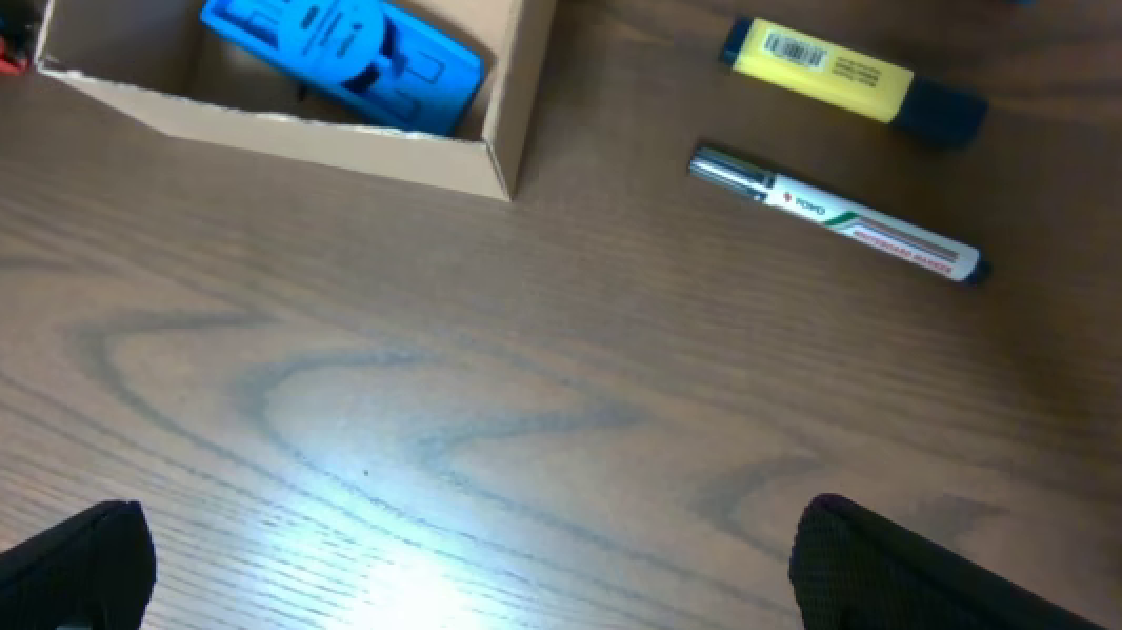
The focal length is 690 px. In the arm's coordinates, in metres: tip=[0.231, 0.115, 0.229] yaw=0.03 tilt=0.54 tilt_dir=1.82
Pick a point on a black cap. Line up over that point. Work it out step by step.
Black cap: at (942, 114)
Where the gripper would land: (532, 422)
Offset right in the image ≈ 0.183 m
Offset up in the image ≈ 0.140 m
Image right, in the arm's axes = (cos(yaw), sin(yaw)) = (cos(0.03), sin(0.03)) = (1.000, 0.030)
Image up, in the arm's axes = (-sin(yaw), cos(yaw)) = (-0.030, 1.000)
Move = offset right × image right + offset up × image up = 0.183 × (1.000, 0.030) + 0.140 × (-0.030, 1.000) = (0.179, 0.145) m
Goal = tip + move = (0.231, 0.115) + (0.179, 0.145) = (0.410, 0.260) m
Length of the move = √(0.179² + 0.145²) = 0.230 m
Lined up already (within 0.02 m)? 0.230 ≥ 0.02, so no
